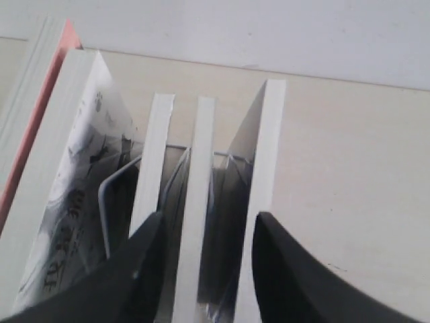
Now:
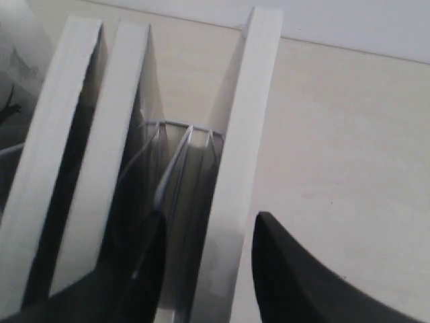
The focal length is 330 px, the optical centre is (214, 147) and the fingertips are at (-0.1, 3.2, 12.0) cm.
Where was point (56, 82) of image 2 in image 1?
[152, 134]
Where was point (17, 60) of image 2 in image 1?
[108, 117]
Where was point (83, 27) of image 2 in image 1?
[164, 99]
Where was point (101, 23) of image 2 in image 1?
[174, 96]
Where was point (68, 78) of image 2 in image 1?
[159, 132]
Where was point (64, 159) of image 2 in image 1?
[160, 188]
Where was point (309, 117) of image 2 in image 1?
[313, 139]
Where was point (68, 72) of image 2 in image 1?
[158, 128]
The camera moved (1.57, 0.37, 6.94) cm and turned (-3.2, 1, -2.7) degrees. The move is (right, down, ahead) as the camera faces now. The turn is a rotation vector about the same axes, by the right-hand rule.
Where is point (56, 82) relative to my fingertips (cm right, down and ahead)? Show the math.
In image 1: (152, 134)
Lens distortion: small
Without the rotation = (152, 134) rotated by (3.2, -1, 2.7) degrees = (147, 112)
Parallax in x = 147 − 56 = 91 px
Pixels from centre = 147 − 214 = -67 px
Depth = (focal length × move right − pixels from centre × move ahead) / parallax = (330 × 1.57 − (-67) × 6.94) / 91 = (518.1 − (-464.98)) / 91 = 983.08 / 91 = 10.8 cm
Right of the camera = (x − centre x) × depth / focal length = (56 − 214) × 10.8 / 330 = -5.2 cm
Down from the camera = (y − centre y) × depth / focal length = (82 − 147) × 10.8 / 330 = -2.1 cm
Offset = (right, down, depth) − fingertips = (-5.2, -2.1, 10.8) − (-0.1, 3.2, 12.0) = (-5.1, -5.3, -1.2) cm
Between the fingers? no
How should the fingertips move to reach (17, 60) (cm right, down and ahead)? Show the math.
In image 1: (108, 117)
Lens distortion: small
Without the rotation = (108, 117) rotated by (3.2, -1, 2.7) degrees = (103, 93)
Parallax in x = 103 − 17 = 86 px
Pixels from centre = 103 − 214 = -111 px
Depth = (focal length × move right − pixels from centre × move ahead) / parallax = (330 × 1.57 − (-111) × 6.94) / 86 = (518.1 − (-770.34)) / 86 = 1288.44 / 86 = 15.0 cm
Right of the camera ≈ -8.8 cm
Down from the camera ≈ -3.9 cm
Offset = (right, down, depth) − fingertips = (-8.8, -3.9, 15.0) − (-0.1, 3.2, 12.0) = (-8.7, -7.1, 3.0) cm
Between the fingers? no
